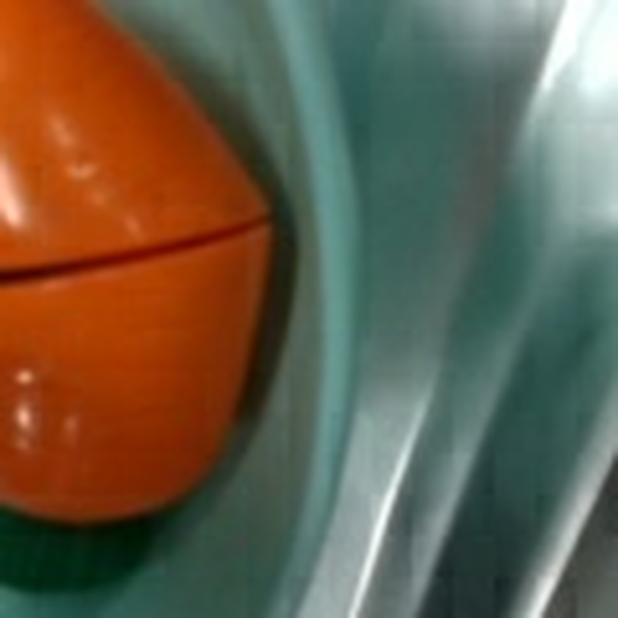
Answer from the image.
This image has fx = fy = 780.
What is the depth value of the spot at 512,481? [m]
0.098 m
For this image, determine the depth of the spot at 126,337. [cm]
7.5 cm
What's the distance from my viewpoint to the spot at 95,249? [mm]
72 mm
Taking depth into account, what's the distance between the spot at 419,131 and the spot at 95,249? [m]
0.043 m
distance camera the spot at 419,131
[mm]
95 mm
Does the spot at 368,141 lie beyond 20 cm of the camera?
no
